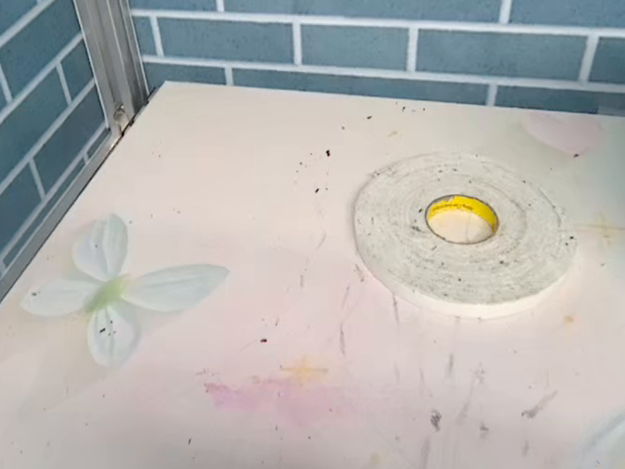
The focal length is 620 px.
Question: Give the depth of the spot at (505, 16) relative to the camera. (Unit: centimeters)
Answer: 44.2 cm.

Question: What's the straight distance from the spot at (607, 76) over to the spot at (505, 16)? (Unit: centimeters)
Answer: 8.3 cm.

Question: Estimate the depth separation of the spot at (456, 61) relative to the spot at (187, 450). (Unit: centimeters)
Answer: 18.9 cm.

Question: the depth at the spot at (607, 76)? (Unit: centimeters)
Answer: 45.2 cm.

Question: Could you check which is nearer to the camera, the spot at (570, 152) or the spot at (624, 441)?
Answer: The spot at (624, 441).

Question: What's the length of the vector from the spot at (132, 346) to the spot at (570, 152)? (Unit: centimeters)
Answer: 29.9 cm.

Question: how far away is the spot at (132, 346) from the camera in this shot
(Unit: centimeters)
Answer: 32.5 cm.

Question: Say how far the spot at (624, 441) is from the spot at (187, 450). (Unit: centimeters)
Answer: 19.0 cm.

